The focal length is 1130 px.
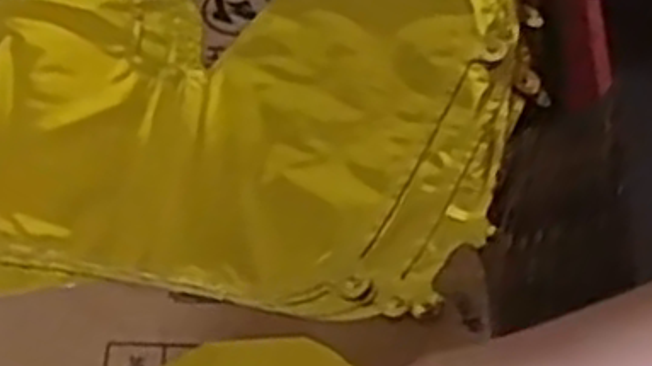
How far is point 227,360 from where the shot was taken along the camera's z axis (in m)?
0.49

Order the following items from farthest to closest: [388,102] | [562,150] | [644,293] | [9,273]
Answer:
[562,150], [388,102], [9,273], [644,293]

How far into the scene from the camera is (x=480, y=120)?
1.905ft

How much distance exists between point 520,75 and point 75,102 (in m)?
0.23

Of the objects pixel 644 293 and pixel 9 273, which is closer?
pixel 644 293

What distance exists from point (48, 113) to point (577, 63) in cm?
52.4

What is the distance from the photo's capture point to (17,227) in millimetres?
536

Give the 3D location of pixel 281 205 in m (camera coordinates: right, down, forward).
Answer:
(-0.022, 0.011, 0.549)

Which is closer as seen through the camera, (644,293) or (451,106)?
(644,293)

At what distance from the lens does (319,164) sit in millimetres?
561

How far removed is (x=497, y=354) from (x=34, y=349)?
211mm

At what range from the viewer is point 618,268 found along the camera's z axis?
2.808 ft

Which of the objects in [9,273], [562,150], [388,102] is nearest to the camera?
[9,273]

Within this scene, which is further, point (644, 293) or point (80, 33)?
point (80, 33)

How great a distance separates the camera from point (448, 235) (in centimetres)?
53.6

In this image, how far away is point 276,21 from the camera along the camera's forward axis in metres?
0.62

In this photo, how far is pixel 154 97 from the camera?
0.58 m

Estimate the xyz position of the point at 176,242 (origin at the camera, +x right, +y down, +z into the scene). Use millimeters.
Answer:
(-72, 28, 535)

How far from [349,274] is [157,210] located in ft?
0.33

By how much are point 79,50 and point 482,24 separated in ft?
0.71

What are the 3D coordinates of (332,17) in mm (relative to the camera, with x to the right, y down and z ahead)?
(3, -89, 616)

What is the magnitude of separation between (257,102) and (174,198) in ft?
0.23

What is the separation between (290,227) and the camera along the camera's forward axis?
542 mm
